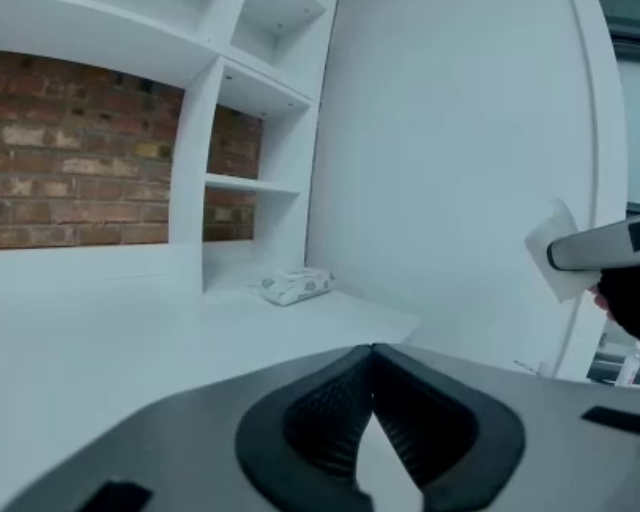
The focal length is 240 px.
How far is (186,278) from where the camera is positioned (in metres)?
0.502

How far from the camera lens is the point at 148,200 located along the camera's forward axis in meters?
0.611

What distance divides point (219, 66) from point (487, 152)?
2.418ft

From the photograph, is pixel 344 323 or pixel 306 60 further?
pixel 306 60

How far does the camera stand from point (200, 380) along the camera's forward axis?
264 millimetres

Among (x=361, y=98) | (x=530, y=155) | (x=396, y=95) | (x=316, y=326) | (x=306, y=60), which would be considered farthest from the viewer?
(x=361, y=98)

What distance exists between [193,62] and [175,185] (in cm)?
28.6

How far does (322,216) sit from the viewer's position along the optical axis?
102.7cm

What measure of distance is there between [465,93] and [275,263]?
2.689ft

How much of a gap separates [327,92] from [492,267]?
3.270 ft

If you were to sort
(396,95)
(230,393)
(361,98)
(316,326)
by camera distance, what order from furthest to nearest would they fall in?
(361,98) → (396,95) → (316,326) → (230,393)

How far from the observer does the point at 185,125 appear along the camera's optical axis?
0.501 metres

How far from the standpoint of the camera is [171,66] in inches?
16.53

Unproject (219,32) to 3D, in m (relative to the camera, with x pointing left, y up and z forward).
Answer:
(0.236, 0.463, 0.376)

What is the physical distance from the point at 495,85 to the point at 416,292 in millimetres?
740

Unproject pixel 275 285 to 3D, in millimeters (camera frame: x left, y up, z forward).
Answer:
(94, -63, 504)

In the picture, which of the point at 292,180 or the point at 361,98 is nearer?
the point at 292,180

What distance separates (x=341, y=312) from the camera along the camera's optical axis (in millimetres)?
491

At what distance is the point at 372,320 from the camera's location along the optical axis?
0.460 m

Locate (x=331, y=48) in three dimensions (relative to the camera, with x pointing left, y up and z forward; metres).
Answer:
(-0.018, 0.992, 0.904)

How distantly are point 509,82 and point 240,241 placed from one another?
100.0cm

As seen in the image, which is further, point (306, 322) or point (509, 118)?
point (509, 118)

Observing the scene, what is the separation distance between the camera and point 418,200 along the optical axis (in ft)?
2.408
